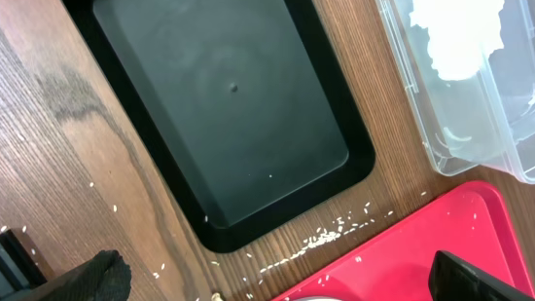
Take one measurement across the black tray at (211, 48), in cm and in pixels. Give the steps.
Physical span ≈ 20.8 cm
Edge pixels: (133, 123), (319, 20)
Apparent span = √((319 − 133)² + (123 − 20)²) = 213 px
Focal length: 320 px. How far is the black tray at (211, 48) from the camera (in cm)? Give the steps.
Depth = focal length × physical span / apparent span = 320 × 20.8 / 213 = 31.2 cm
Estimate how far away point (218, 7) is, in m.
0.299
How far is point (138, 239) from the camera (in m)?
0.312
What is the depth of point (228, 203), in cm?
32.5
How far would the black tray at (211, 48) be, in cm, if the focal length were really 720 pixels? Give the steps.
Depth = focal length × physical span / apparent span = 720 × 20.8 / 213 = 70.3 cm
